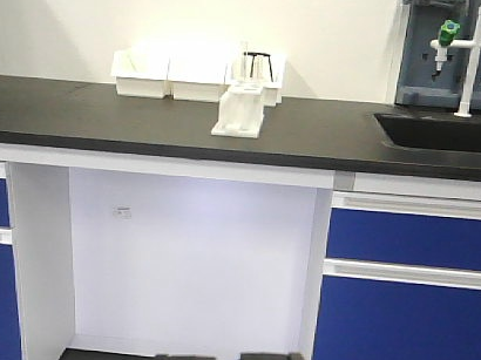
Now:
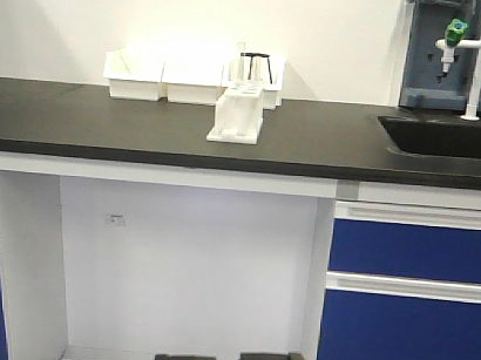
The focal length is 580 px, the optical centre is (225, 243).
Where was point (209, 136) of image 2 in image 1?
[213, 131]
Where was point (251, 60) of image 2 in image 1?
[253, 59]
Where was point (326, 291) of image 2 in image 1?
[324, 277]
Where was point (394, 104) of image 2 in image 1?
[391, 102]
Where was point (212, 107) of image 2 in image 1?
[216, 103]
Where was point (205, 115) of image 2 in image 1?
[210, 111]
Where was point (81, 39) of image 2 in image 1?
[89, 38]
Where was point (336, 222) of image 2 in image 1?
[333, 211]
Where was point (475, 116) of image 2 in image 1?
[468, 113]
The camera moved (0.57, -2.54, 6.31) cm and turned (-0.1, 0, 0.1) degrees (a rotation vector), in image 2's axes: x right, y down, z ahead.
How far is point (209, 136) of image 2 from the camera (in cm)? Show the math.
Same point in image 1: (213, 131)
Lens distortion: small
Without the rotation = (213, 131) rotated by (0.1, 0, -0.1) degrees = (213, 130)
Disparity in y = 130 − 136 = -6 px, too small to triangulate
Depth ≈ 116.4 cm
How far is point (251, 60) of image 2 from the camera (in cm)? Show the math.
Same point in image 1: (253, 59)
Lens distortion: small
Without the rotation = (253, 59) rotated by (0.1, 0, -0.1) degrees = (253, 58)
Disparity in x = 253 − 251 = 2 px, too small to triangulate
Depth ≈ 155.3 cm
